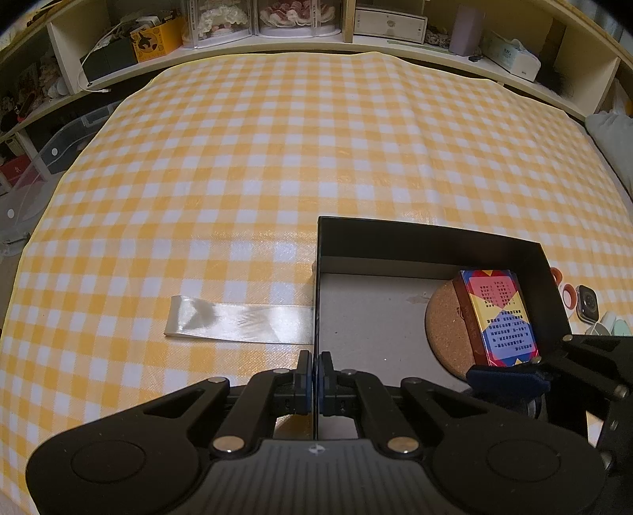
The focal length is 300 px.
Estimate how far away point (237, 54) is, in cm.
43.5
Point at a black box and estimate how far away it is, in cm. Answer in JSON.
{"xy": [428, 232], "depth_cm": 20.6}
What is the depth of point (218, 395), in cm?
8.5
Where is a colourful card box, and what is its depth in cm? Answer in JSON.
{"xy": [501, 317], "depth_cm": 21.0}
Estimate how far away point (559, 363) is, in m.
0.113
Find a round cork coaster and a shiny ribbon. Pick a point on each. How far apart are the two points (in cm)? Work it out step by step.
Round cork coaster: at (445, 336), depth ≈ 22.2 cm
Shiny ribbon: at (237, 319), depth ≈ 22.7 cm
Difference in the image plane ≈ 16.8 cm
Depth difference = 22.7 - 22.2 = 0.5 cm
Total distance = √(difference in the image plane² + depth difference²) = √(16.8² + 0.5²) = 16.8 cm
